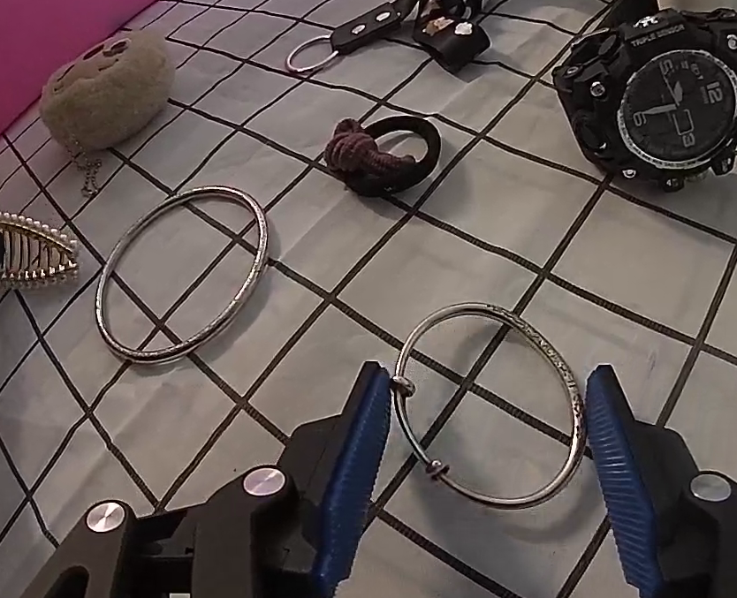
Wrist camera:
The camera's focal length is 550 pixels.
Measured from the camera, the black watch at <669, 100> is 13cm away.
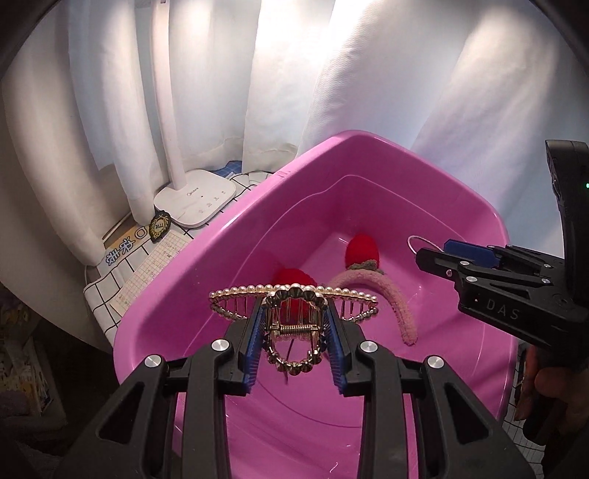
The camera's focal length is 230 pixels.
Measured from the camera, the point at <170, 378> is 6cm away.
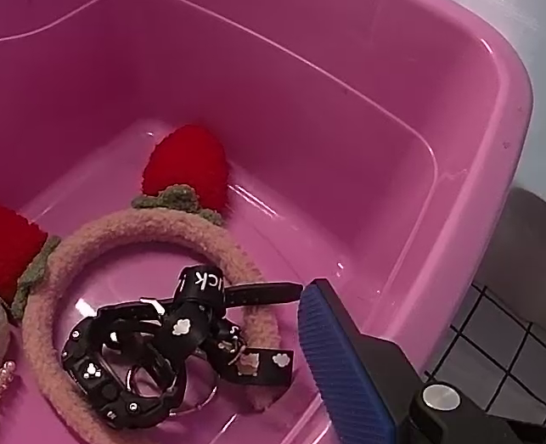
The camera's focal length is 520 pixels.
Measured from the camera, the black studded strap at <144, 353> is 26cm away.
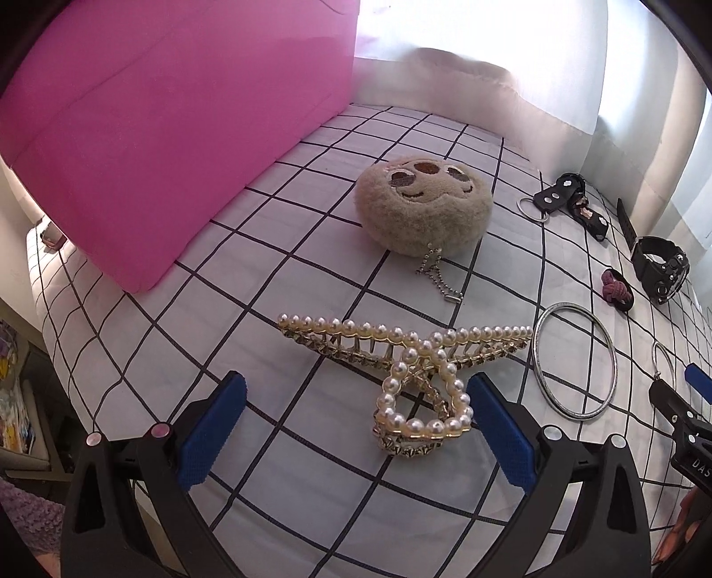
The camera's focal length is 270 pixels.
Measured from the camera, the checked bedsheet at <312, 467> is 9cm away.
